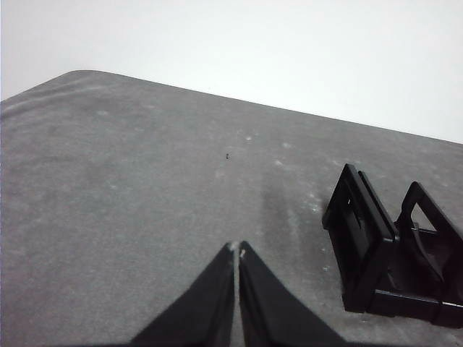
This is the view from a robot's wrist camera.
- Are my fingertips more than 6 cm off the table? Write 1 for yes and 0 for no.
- 1
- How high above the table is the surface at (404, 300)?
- 1.8 cm
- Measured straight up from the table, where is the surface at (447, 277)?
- 4.1 cm
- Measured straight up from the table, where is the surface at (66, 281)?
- 0.0 cm
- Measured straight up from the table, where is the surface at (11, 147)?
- 0.0 cm
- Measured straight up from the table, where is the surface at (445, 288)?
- 3.2 cm
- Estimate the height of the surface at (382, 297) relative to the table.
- 1.9 cm
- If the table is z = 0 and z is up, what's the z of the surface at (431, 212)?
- 7.0 cm
